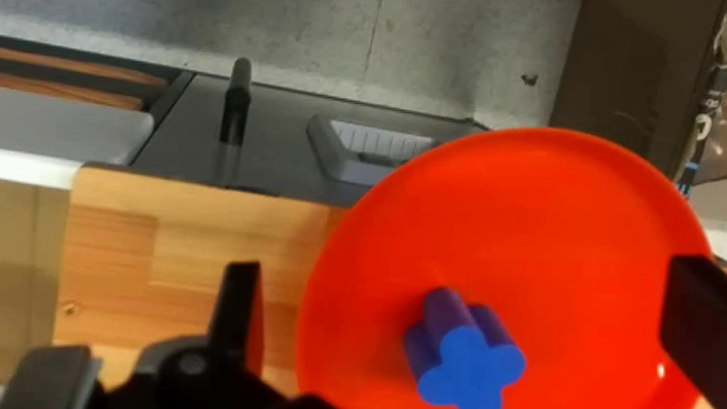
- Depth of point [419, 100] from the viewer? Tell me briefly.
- Point [419, 100] is at a depth of 37.4 in.
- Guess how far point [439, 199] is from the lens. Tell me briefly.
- The camera depth at point [439, 199] is 12.4 in.
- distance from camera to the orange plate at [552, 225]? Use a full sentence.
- The orange plate at [552, 225] is at a depth of 12.8 in.
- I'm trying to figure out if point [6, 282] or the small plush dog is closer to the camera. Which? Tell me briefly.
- I don't see a small plush dog.
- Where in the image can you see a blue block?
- [471, 371]
